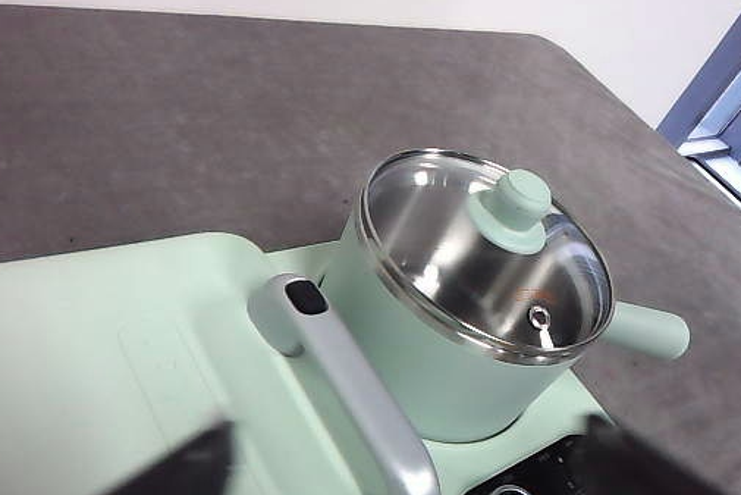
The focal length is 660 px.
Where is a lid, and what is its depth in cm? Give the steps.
Location: (473, 244)
Opposite edges: (384, 162), (586, 341)
Apparent span = sqrt((586 - 384)^2 + (341 - 162)^2) = 270 px
True span: about 15.2 cm
Depth = focal length * true span / apparent span = 660 * 15.2 / 270 = 37.2 cm
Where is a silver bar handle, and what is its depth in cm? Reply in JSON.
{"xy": [289, 310], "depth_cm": 31.6}
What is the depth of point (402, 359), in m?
0.345
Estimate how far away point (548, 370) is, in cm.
34.9
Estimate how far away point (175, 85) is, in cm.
60.4
